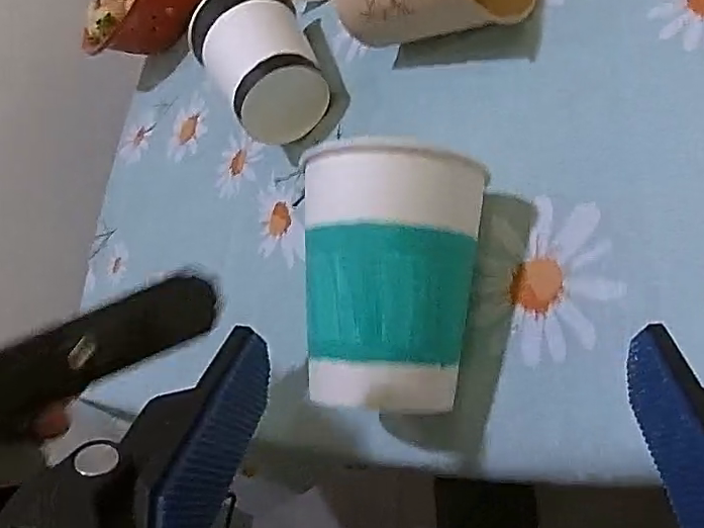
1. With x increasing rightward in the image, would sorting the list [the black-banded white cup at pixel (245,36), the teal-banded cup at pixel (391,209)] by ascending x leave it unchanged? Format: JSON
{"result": "yes"}
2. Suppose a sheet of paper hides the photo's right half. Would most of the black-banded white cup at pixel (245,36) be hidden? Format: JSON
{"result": "no"}
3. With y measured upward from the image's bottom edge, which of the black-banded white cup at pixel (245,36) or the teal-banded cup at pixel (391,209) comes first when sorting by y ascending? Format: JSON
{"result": "the teal-banded cup"}
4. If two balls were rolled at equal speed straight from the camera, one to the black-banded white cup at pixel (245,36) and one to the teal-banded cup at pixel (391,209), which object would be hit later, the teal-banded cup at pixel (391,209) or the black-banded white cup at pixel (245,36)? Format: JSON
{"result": "the black-banded white cup"}
